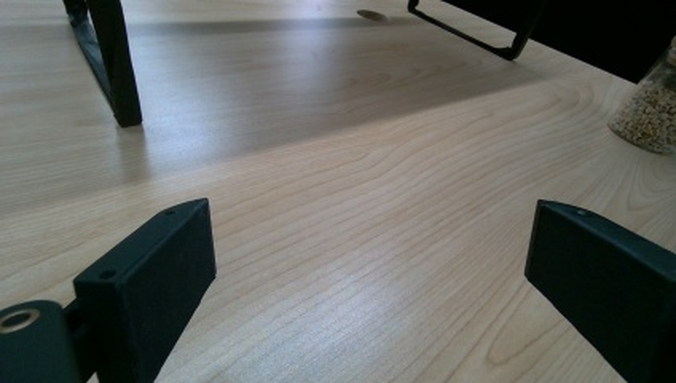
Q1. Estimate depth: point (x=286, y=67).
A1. That's 36.8 cm.

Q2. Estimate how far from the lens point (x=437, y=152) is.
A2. Somewhere near 28.4 cm.

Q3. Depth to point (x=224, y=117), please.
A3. Estimated at 27.1 cm.

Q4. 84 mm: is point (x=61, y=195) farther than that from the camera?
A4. yes

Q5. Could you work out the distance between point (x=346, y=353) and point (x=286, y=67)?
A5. approx 30.5 cm

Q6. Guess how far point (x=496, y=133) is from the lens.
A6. Looks like 33.1 cm.

